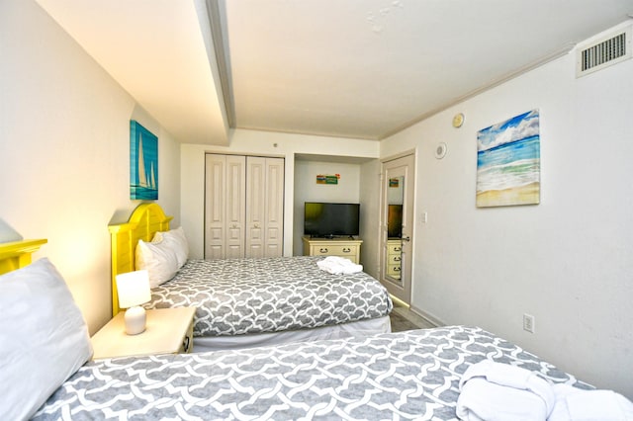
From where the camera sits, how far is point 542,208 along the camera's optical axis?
204 centimetres

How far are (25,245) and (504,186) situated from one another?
303 cm

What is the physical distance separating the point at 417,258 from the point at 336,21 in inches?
110

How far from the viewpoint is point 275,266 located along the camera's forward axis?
9.75ft

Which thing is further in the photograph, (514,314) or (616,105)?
(514,314)

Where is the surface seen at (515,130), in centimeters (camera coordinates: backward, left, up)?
(-222, -165, 66)

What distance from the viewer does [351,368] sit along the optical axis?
1124 mm

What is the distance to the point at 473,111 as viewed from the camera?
2.66 metres

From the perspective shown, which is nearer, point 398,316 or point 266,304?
point 266,304

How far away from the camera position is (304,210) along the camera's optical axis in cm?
492

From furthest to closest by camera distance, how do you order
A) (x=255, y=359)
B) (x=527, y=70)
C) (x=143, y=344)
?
1. (x=527, y=70)
2. (x=143, y=344)
3. (x=255, y=359)

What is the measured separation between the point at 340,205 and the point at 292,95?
2316mm

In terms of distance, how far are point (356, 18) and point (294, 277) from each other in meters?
2.06

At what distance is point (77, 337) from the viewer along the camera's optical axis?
1.01 metres

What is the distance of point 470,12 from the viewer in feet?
5.12

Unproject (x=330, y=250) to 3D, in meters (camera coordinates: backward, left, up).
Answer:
(-4.43, -0.24, -0.66)

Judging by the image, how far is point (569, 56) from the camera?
75.0 inches

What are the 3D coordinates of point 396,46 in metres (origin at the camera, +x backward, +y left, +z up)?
(-1.91, -0.57, 1.16)

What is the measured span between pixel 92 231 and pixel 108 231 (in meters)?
0.19

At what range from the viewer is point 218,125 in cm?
296

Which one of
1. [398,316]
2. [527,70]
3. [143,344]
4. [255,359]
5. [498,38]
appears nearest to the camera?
[255,359]

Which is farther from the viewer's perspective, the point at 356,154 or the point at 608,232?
the point at 356,154

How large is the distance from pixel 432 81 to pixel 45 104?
2699 millimetres
